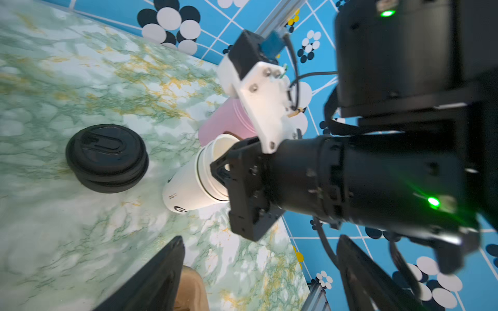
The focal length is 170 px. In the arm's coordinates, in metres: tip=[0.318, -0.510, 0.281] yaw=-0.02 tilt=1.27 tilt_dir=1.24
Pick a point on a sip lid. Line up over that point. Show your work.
Sip lid: at (106, 152)
Going straight down, the gripper lands at: (120, 276)
Offset right in the picture: about -0.084 m
Offset up in the picture: about 0.124 m
Picture right, in the arm's axes = (cos(yaw), sin(yaw)) = (cos(-0.02), sin(-0.02)) = (1.000, -0.020)
Picture up, in the arm's axes = (-sin(yaw), cos(yaw)) = (0.020, 1.000)
Move = offset right * picture right + offset up * picture up = -0.084 * (1.000, -0.020) + 0.124 * (0.020, 1.000) = (-0.082, 0.126) m
Goal = tip + move = (0.318, -0.510) + (-0.082, 0.126) = (0.236, -0.384) m
Length of the move = sqrt((-0.082)^2 + 0.126^2) = 0.150 m
Lined up to begin with (within 0.02 m)? 0.150 >= 0.02, so no
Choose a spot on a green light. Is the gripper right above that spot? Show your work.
Green light: at (386, 13)
Going straight down, the gripper lands at: (120, 276)
Offset right in the picture: about -0.013 m, after correcting for the viewing angle (in raw pixels, the point is right of the landing spot)
Offset up in the picture: about 0.076 m
Picture right, in the arm's axes = (cos(yaw), sin(yaw)) = (cos(-0.02), sin(-0.02)) = (1.000, -0.020)
Picture up, in the arm's axes = (-sin(yaw), cos(yaw)) = (0.020, 1.000)
Move = offset right * picture right + offset up * picture up = -0.013 * (1.000, -0.020) + 0.076 * (0.020, 1.000) = (-0.011, 0.076) m
Goal = tip + move = (0.318, -0.510) + (-0.011, 0.076) = (0.307, -0.434) m
Length of the move = sqrt((-0.011)^2 + 0.076^2) = 0.077 m
Lined up (within 0.02 m)? 0.077 >= 0.02, so no
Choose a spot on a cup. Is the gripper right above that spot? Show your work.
Cup: at (192, 190)
Going straight down, the gripper lands at: (120, 276)
Offset right in the picture: about 0.024 m
Offset up in the picture: about 0.088 m
Picture right, in the arm's axes = (cos(yaw), sin(yaw)) = (cos(-0.02), sin(-0.02)) = (1.000, -0.020)
Picture up, in the arm's axes = (-sin(yaw), cos(yaw)) = (0.020, 1.000)
Move = offset right * picture right + offset up * picture up = 0.024 * (1.000, -0.020) + 0.088 * (0.020, 1.000) = (0.026, 0.088) m
Goal = tip + move = (0.318, -0.510) + (0.026, 0.088) = (0.344, -0.422) m
Length of the move = sqrt(0.026^2 + 0.088^2) = 0.092 m
Lined up (within 0.02 m)? 0.092 >= 0.02, so no
